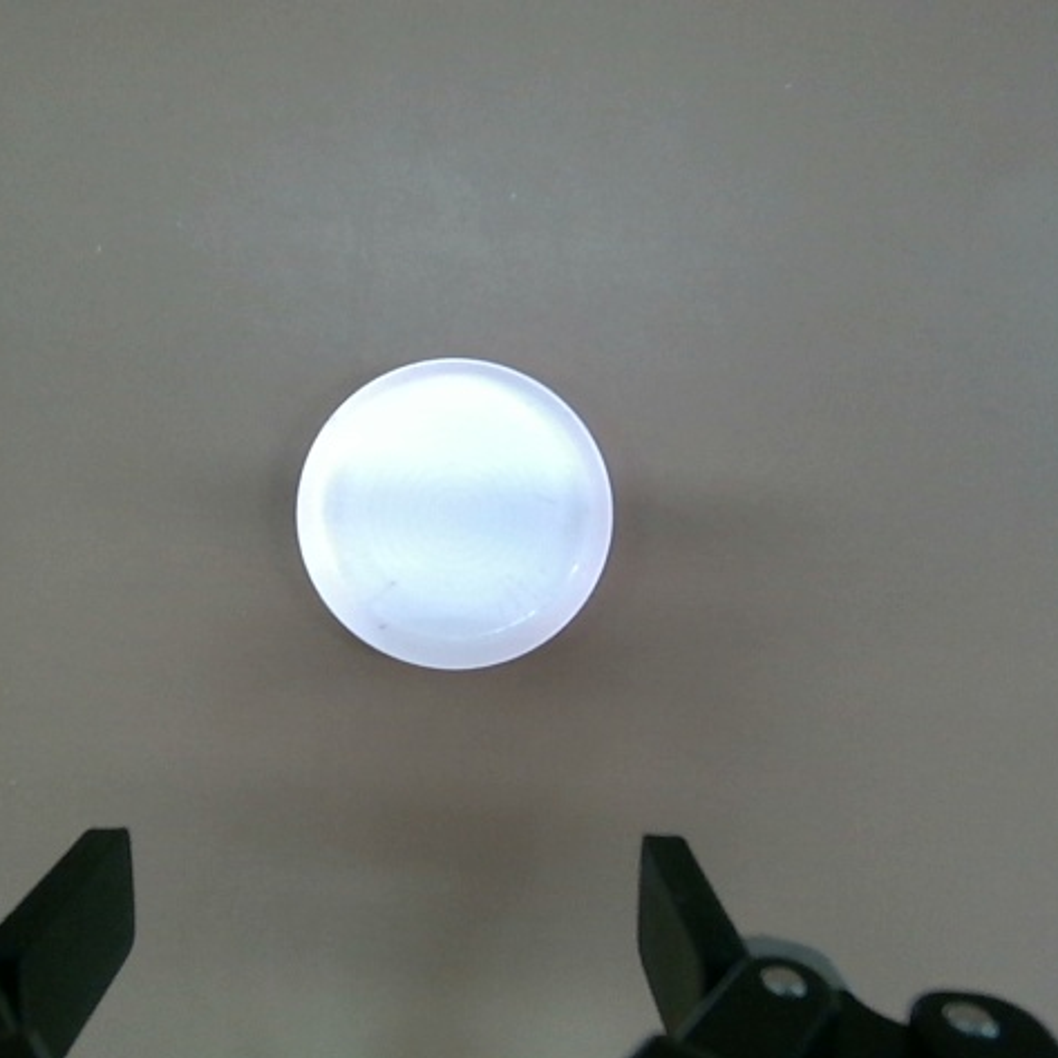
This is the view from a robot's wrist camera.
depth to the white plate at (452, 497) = 51 centimetres
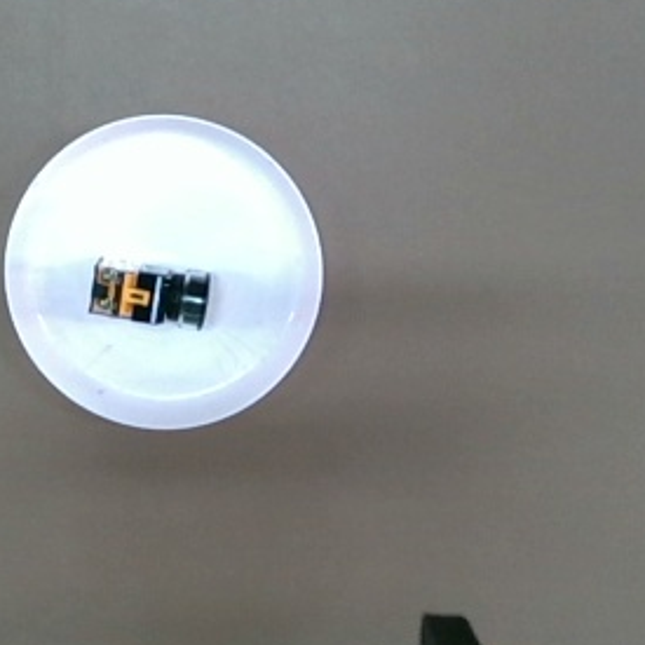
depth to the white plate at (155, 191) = 53 centimetres
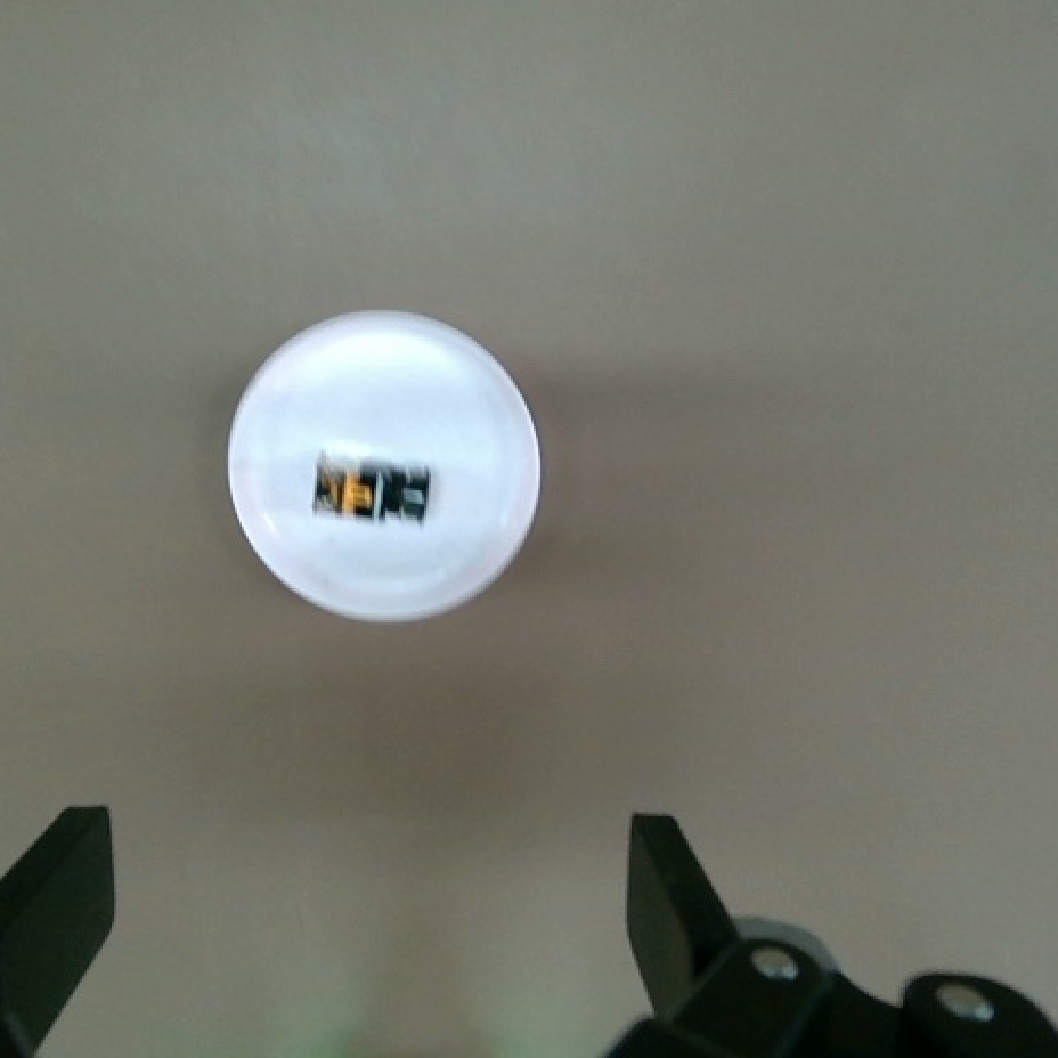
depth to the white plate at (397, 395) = 52 centimetres
